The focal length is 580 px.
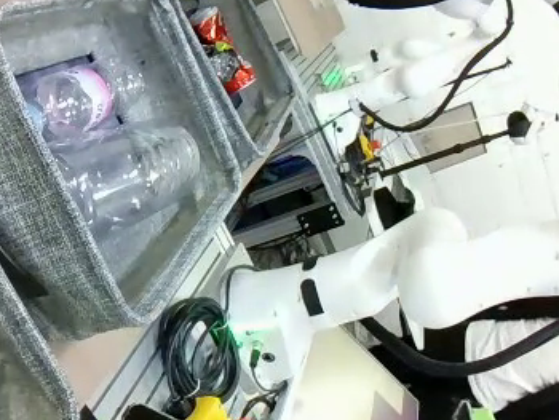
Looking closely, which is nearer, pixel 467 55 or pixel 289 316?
pixel 289 316

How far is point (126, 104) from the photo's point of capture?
1.825ft

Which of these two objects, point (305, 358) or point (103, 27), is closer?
point (103, 27)

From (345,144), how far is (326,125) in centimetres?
15.8

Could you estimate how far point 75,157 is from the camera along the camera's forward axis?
411 mm

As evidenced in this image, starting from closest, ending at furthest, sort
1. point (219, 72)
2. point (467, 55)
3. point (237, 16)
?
point (219, 72), point (237, 16), point (467, 55)

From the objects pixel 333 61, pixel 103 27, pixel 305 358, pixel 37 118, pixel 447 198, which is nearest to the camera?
pixel 37 118

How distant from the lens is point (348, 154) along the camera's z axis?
207.2cm

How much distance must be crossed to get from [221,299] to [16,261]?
0.603m

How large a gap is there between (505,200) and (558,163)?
39.0 cm

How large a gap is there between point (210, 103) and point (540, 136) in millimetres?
2951

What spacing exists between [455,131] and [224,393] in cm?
202.0

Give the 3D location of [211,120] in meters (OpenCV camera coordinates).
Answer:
(-0.066, -0.090, 0.574)

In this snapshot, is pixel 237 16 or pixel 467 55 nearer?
pixel 237 16

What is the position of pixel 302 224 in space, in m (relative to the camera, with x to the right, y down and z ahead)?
(0.085, 0.051, 2.112)

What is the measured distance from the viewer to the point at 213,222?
49.8 cm

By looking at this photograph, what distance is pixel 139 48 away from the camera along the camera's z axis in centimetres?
55.5

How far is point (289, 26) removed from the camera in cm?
177.7

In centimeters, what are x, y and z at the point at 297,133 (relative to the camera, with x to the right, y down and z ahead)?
(6.3, -25.1, 189.4)

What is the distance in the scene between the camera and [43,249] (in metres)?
0.320

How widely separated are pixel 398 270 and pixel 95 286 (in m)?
0.574

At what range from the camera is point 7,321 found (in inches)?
11.14

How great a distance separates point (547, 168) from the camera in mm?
3129
